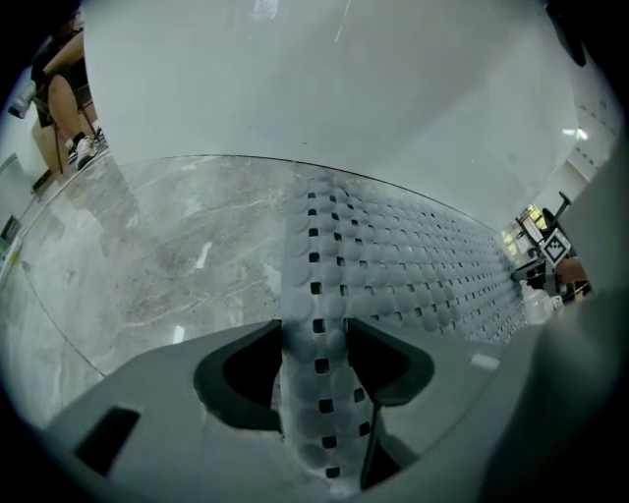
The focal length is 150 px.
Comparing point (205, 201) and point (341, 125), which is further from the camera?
point (341, 125)

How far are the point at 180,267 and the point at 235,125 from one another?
244mm

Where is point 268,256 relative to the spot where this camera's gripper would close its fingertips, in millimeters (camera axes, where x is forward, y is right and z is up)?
(29, -52, 45)

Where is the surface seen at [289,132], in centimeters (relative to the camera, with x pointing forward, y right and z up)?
(21.3, -4.2, 19.8)

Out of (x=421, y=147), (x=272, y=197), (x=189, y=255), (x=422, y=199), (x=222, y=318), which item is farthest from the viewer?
(x=422, y=199)

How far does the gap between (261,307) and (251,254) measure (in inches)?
2.06

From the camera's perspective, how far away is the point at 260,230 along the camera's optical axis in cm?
15.5

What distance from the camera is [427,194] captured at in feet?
0.994

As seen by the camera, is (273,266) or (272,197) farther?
(272,197)

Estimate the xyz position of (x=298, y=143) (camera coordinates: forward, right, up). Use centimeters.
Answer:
(23.1, -2.8, 18.5)

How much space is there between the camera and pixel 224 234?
14.3cm

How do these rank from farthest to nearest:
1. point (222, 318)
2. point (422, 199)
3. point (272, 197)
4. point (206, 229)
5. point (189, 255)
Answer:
point (422, 199) → point (272, 197) → point (206, 229) → point (189, 255) → point (222, 318)

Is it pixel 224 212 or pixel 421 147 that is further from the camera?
pixel 421 147

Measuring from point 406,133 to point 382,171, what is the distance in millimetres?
88

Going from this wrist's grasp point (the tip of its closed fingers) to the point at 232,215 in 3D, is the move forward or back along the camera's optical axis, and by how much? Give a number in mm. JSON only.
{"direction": "forward", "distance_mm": 48}

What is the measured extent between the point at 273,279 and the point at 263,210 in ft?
0.291

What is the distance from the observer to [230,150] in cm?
23.0

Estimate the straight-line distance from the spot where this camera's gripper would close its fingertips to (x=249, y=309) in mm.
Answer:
61

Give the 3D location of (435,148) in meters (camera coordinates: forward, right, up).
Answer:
(0.213, 0.244, 0.199)

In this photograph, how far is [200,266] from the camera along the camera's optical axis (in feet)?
0.389

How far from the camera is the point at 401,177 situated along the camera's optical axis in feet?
0.906

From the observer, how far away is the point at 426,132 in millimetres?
192

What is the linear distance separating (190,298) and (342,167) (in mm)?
307

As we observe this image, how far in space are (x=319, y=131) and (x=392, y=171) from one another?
0.168 metres

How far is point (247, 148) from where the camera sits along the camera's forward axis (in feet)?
0.759

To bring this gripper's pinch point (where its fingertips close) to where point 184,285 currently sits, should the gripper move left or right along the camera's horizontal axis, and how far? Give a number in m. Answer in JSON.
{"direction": "left", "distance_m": 0.124}

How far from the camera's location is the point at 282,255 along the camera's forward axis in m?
0.141
